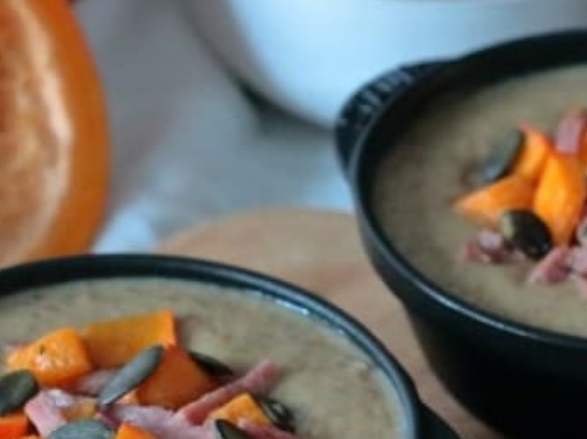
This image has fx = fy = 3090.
Which is farther away in this picture, the diced ham piece @ x=167, y=427 or pixel x=553, y=82? It would be pixel x=553, y=82.
From this vantage point, how far off is the diced pumpkin cube @ x=128, y=336? A rough figure will do. 0.61 m.
Pixel x=251, y=170 further away than the bowl rim @ x=78, y=273? Write 1 for yes and 0 for no. 1
Distance between the diced pumpkin cube @ x=128, y=336 and the diced ham piece @ x=167, y=427 please
A rough figure will do. About 0.04 m.
Next, the distance between the bowl rim @ x=78, y=273 and pixel x=75, y=65. A rough figure will do. Around 0.12 m.
How far away from the viewer does pixel x=341, y=48 sit? A rough figure will do. Depth: 0.77 m.
